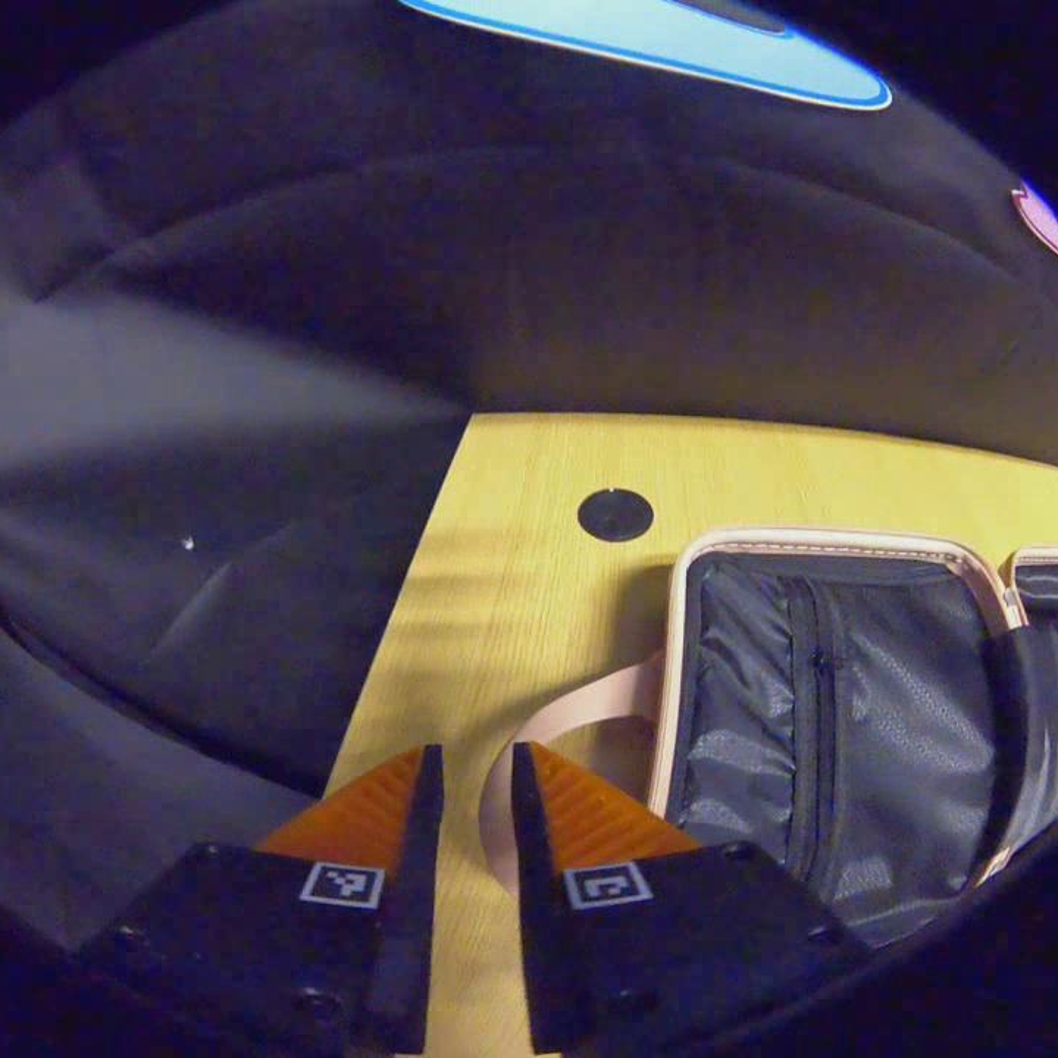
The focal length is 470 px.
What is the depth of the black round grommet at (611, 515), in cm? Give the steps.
Real size: about 5.8 cm
Edge pixels: (578, 515), (653, 515)
Size in the image = 653 - 578 = 75 px
Depth = focal length * real size / size in the image = 470 * 5.8 / 75 = 36.3 cm
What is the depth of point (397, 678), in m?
0.29
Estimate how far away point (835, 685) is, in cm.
18.1
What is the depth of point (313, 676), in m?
0.45
